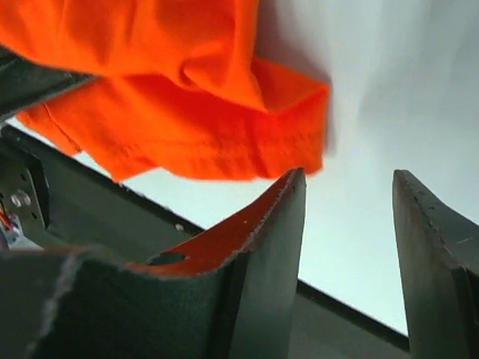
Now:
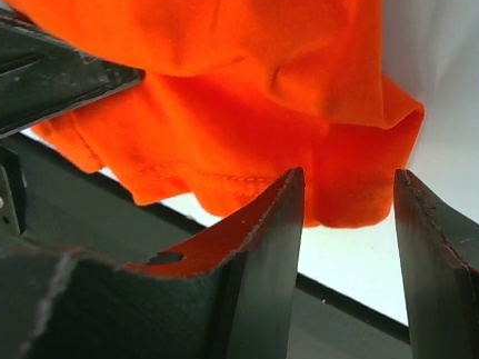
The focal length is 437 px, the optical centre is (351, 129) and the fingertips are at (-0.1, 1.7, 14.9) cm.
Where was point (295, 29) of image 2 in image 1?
[191, 35]
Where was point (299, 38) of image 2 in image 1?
[196, 41]
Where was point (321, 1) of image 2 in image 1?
[215, 14]
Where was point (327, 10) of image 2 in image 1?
[219, 20]
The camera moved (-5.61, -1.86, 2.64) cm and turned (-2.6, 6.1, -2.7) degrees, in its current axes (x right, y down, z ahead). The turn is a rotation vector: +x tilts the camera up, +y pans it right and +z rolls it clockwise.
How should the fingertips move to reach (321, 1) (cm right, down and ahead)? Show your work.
Same point in image 1: (215, 14)
Lens distortion: small
Corrected for the turn = (215, 14) rotated by (2.6, -6.1, 2.7) degrees = (166, -20)
Shift in x = 166 - 321 = -155 px
Pixels from centre = 166 - 351 = -185 px
Depth = (focal length · move right - pixels from centre · move ahead) / shift = (437 · (-5.61) - (-185) · 2.64) / (-155) = (-2451.57 - (-488.4)) / (-155) = -1963.17 / (-155) = 12.7 cm
Right of the camera = (x - centre x) · depth / focal length = (321 - 351) · 12.7 / 437 = -0.9 cm
Down from the camera = (y - centre y) · depth / focal length = (1 - 129) · 12.7 / 437 = -3.7 cm
From the fingertips = (right, down, depth) - fingertips = (-0.9, -3.7, 12.7) - (-0.1, 1.7, 14.9) = (-0.8, -5.4, -2.2) cm
Between the fingers? no
